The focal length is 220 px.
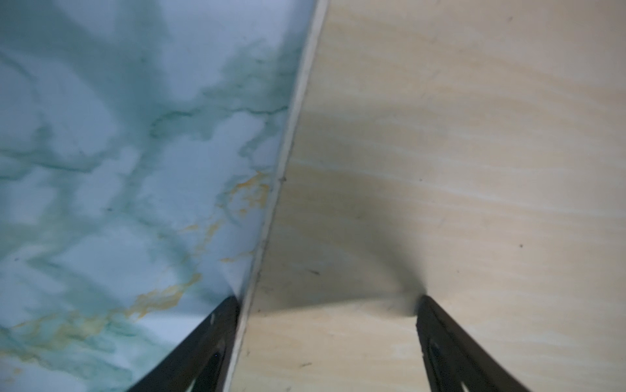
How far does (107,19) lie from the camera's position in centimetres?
5.6

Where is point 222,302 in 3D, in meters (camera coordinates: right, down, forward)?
(-0.040, 0.044, 0.087)

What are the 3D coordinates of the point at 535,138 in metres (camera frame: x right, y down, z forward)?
(0.071, -0.014, 0.073)

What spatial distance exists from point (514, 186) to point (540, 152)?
13 mm

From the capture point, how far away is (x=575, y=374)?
128 millimetres

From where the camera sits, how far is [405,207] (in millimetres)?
80

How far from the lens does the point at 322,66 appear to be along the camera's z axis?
0.062 metres

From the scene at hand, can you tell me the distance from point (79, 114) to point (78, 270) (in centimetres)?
5.5

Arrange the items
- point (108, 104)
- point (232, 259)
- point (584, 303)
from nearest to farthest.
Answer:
point (108, 104)
point (232, 259)
point (584, 303)

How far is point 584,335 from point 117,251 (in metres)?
0.219

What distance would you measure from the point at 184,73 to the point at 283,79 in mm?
28

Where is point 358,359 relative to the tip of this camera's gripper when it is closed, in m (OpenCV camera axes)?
(0.017, 0.032, 0.015)

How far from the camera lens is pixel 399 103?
67 millimetres

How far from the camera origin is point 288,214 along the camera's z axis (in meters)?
0.078

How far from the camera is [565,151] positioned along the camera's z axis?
76 millimetres

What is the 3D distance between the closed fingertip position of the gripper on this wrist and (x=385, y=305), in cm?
2.7

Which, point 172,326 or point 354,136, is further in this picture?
point 172,326

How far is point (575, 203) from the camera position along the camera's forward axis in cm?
8.3

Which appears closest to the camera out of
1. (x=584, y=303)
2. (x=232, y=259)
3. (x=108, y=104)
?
(x=108, y=104)

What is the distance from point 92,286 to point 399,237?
11.9cm

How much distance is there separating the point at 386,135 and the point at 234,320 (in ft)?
0.305

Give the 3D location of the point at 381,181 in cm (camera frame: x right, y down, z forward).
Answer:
(2.0, -0.1, 7.6)

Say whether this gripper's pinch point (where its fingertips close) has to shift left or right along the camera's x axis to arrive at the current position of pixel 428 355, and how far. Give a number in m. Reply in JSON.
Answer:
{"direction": "right", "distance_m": 0.041}

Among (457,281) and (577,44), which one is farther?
(457,281)

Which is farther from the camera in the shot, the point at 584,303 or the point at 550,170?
the point at 584,303

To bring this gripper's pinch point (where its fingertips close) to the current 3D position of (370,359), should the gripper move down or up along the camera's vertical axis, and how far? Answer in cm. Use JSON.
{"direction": "down", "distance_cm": 3.2}

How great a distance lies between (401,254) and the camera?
0.286 feet
